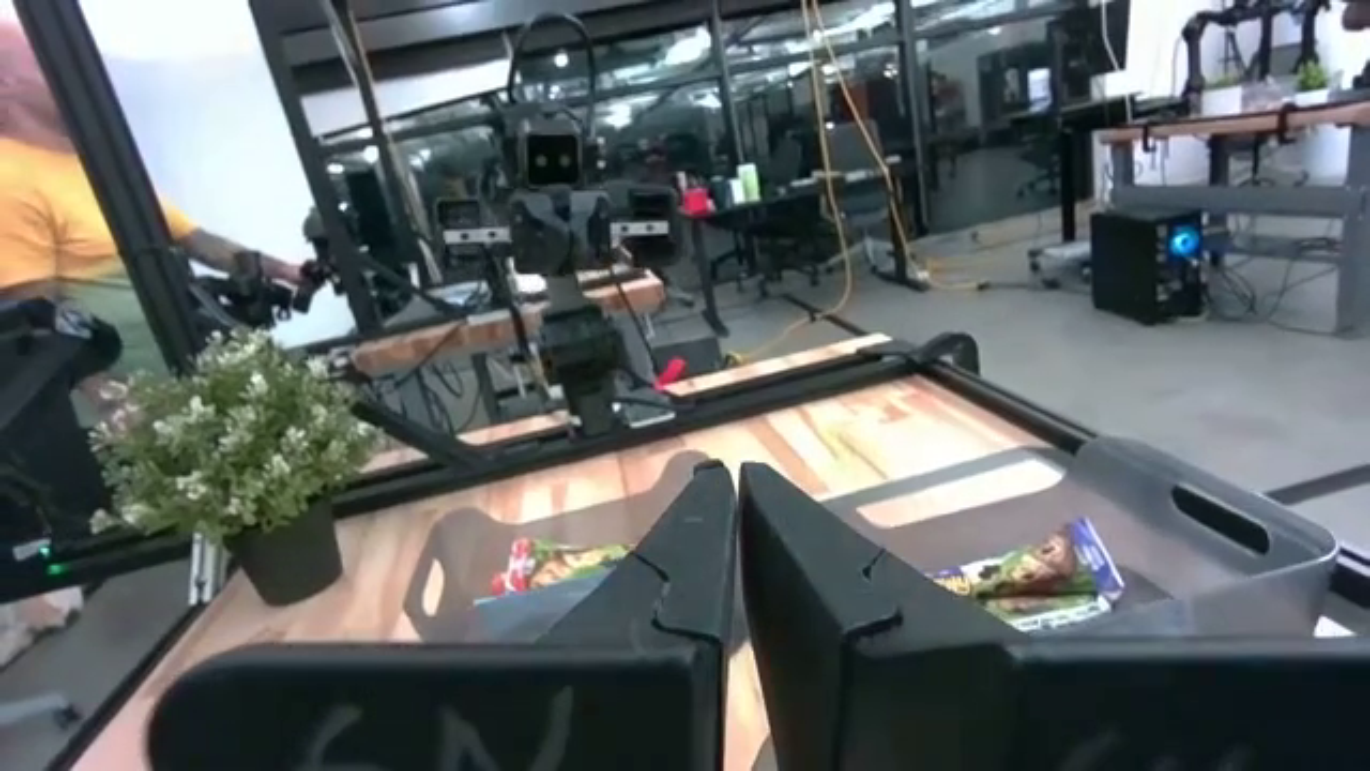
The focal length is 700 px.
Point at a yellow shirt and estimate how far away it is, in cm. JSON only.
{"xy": [58, 247], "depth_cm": 169.5}
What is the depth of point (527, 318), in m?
1.71
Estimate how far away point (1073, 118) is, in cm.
368.5
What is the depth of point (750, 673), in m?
0.39
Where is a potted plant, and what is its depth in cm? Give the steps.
Pixel: (230, 457)
Opposite edges: (203, 535), (282, 352)
Apparent size = sqrt((282 - 203)**2 + (535 - 352)**2) = 199 px
Real size ~ 14.7 cm
Distance from the camera = focal length * real size / apparent size = 700 * 14.7 / 199 = 51.7 cm
